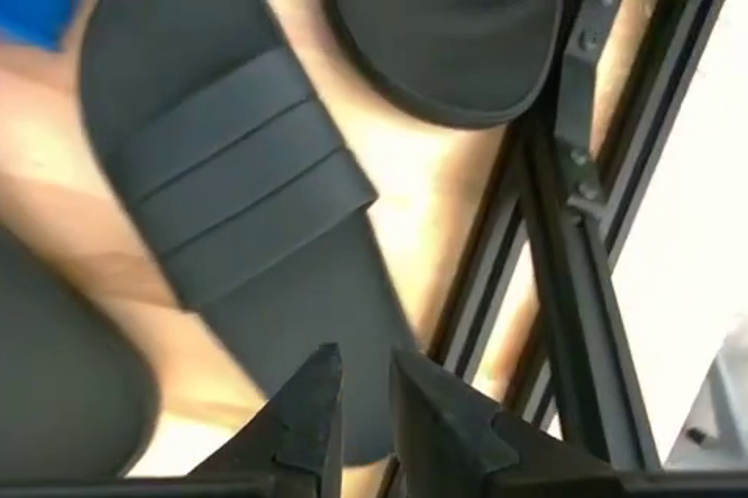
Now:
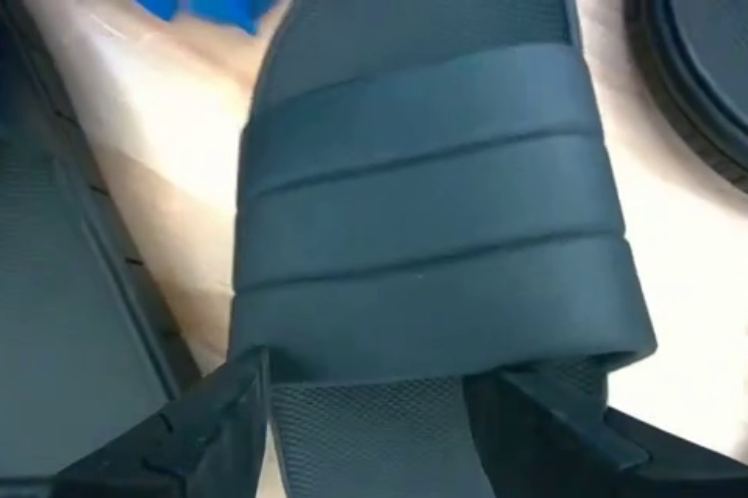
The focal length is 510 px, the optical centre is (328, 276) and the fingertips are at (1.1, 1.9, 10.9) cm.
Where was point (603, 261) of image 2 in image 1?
[342, 164]
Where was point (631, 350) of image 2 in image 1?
[369, 200]
